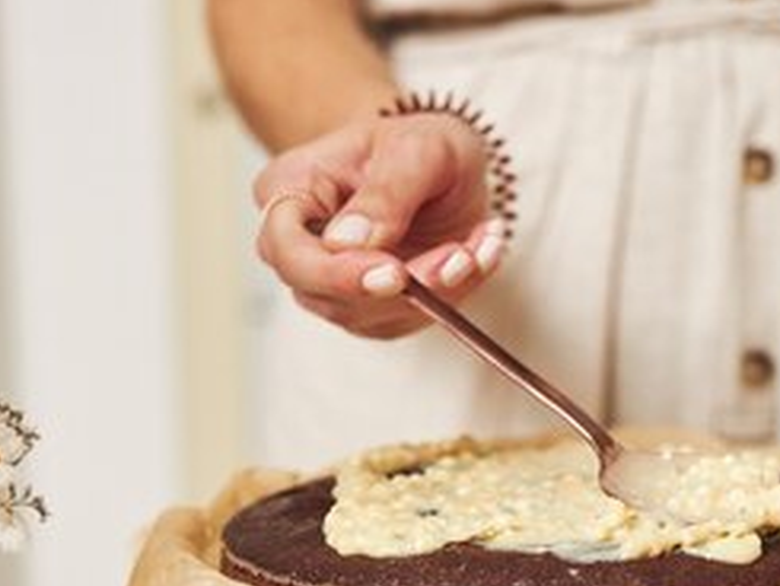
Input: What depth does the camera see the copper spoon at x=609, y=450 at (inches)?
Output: around 48.1 in
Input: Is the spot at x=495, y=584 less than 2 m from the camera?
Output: yes
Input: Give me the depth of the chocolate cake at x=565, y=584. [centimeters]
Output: around 108.6 cm
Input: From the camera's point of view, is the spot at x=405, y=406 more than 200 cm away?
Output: no
